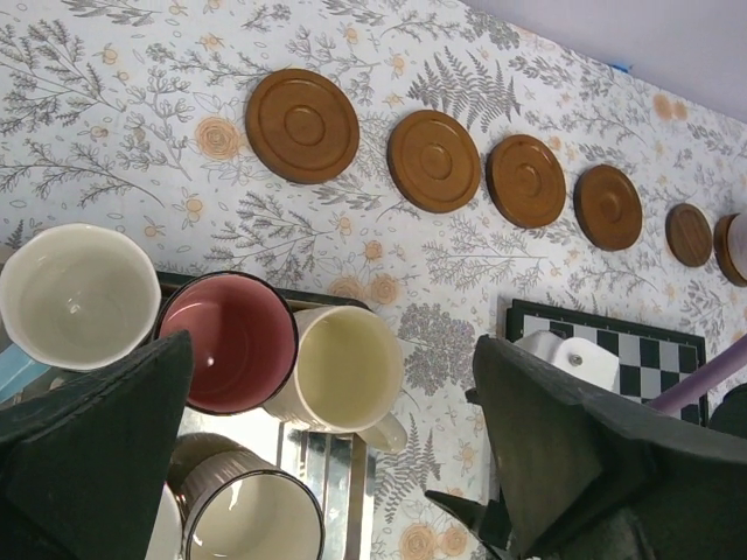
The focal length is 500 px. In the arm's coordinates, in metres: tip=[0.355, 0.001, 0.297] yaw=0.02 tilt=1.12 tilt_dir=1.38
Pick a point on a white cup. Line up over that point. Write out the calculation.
White cup: pixel (336, 397)
Where the gripper would land: (196, 371)
Error right in the image ~ 0.115 m
Error up in the image ~ -0.020 m
Image right, in the arm's axes = (cos(yaw), sin(yaw)) = (cos(0.02), sin(0.02)) = (1.000, 0.020)
Image up, in the arm's axes = (-sin(yaw), cos(yaw)) = (-0.020, 1.000)
Move = error right * image right + error up * image up = 0.115 * (1.000, 0.020) + (-0.020) * (-0.020, 1.000) = (0.115, -0.018) m
Target = tip + move = (0.355, 0.001) + (0.115, -0.018) = (0.470, -0.017) m
Length of the move = sqrt(0.115**2 + (-0.018)**2) = 0.116 m
Already lined up (within 0.02 m)? 0.116 >= 0.02, so no
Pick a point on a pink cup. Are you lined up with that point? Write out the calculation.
Pink cup: pixel (213, 312)
Where the gripper would land: (196, 371)
Error right in the image ~ 0.009 m
Error up in the image ~ 0.048 m
Image right, in the arm's axes = (cos(yaw), sin(yaw)) = (cos(0.02), sin(0.02)) = (1.000, 0.020)
Image up, in the arm's axes = (-sin(yaw), cos(yaw)) = (-0.020, 1.000)
Move = error right * image right + error up * image up = 0.009 * (1.000, 0.020) + 0.048 * (-0.020, 1.000) = (0.008, 0.048) m
Target = tip + move = (0.355, 0.001) + (0.008, 0.048) = (0.363, 0.049) m
Length of the move = sqrt(0.008**2 + 0.048**2) = 0.049 m
Lined up (within 0.02 m)? 0.049 >= 0.02, so no
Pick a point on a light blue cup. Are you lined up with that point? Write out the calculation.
Light blue cup: pixel (78, 285)
Where the gripper would land: (196, 371)
Error right in the image ~ -0.090 m
Error up in the image ~ 0.057 m
Image right, in the arm's axes = (cos(yaw), sin(yaw)) = (cos(0.02), sin(0.02)) = (1.000, 0.020)
Image up, in the arm's axes = (-sin(yaw), cos(yaw)) = (-0.020, 1.000)
Move = error right * image right + error up * image up = -0.090 * (1.000, 0.020) + 0.057 * (-0.020, 1.000) = (-0.091, 0.055) m
Target = tip + move = (0.355, 0.001) + (-0.091, 0.055) = (0.264, 0.056) m
Length of the move = sqrt((-0.091)**2 + 0.055**2) = 0.106 m
Lined up (within 0.02 m)? 0.106 >= 0.02, so no
